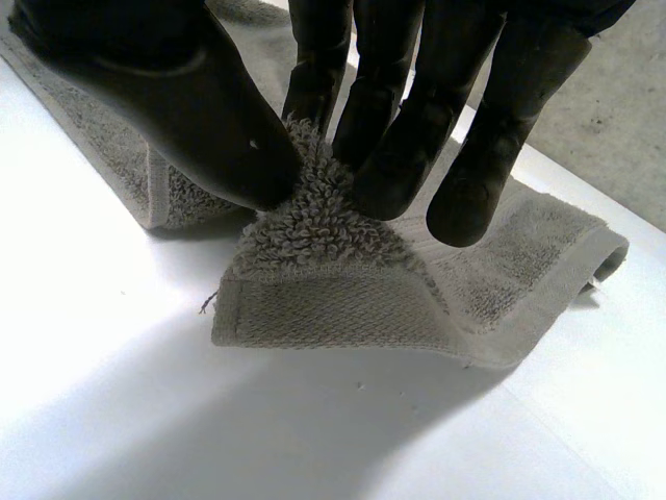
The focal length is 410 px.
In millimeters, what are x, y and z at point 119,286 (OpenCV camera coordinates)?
(-89, 17, 174)

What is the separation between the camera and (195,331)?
0.17 metres

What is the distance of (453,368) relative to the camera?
188mm

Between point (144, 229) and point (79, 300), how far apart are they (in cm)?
4.2

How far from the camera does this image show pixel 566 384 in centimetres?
21.2

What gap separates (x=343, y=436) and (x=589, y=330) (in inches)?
6.75

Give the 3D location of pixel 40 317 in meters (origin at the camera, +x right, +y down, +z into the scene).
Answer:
(-0.112, 0.027, 0.157)

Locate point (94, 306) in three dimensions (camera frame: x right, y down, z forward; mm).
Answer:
(-96, 24, 166)

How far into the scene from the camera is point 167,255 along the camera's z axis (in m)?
0.19

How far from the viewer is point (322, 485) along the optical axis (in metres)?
0.15

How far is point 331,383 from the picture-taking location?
175 millimetres

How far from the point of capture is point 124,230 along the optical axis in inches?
7.48

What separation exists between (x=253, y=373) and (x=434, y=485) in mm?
85

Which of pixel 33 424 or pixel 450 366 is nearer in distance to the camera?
pixel 33 424

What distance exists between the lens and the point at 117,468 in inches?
5.31

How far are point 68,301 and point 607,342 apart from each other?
28.3 cm

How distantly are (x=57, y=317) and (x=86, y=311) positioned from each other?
1.0 cm

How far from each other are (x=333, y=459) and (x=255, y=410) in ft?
0.12

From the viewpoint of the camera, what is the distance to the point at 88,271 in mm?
174
